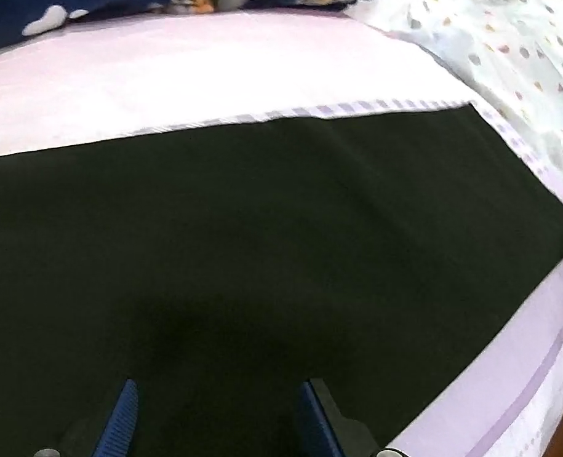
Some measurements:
1. Distance, the point at [327, 141] to the pink-and-lilac bedsheet at [152, 72]?
A: 16 cm
B: 11 cm
A: 16 cm
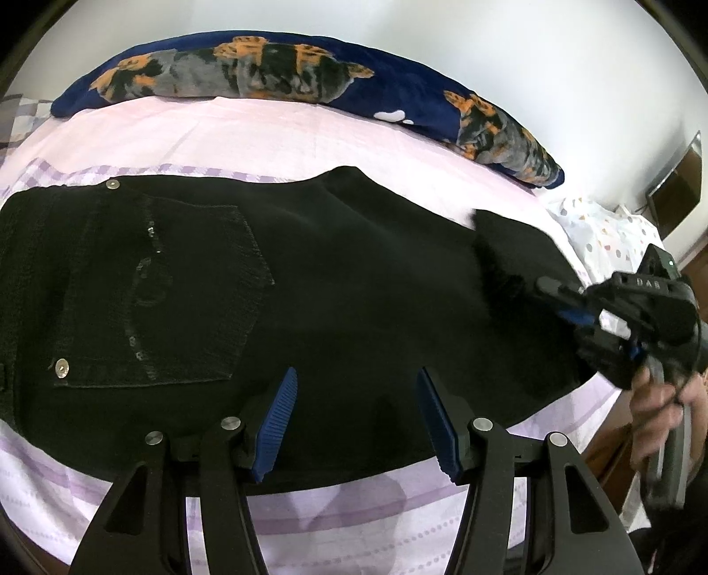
2. Distance, the pink bed sheet at [248, 137] to the point at [299, 172]?
A: 2 cm
B: 8 cm
C: 4 cm
B: 8 cm
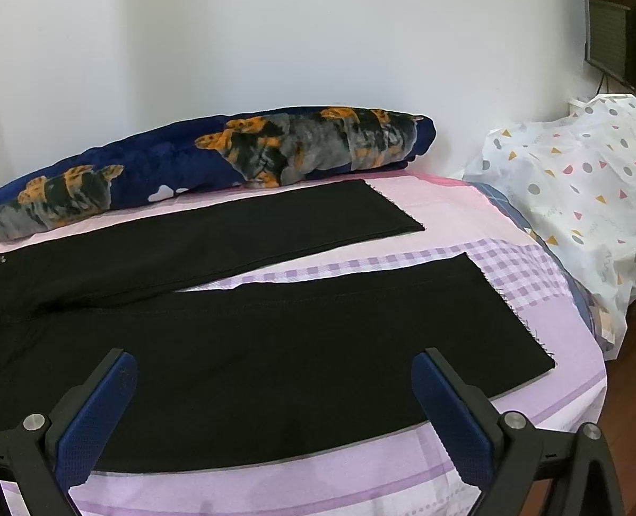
3. Distance, the point at [197, 71] to the pants at [255, 363]?
A: 113 cm
B: 235 cm
C: 55 cm
C: 55 cm
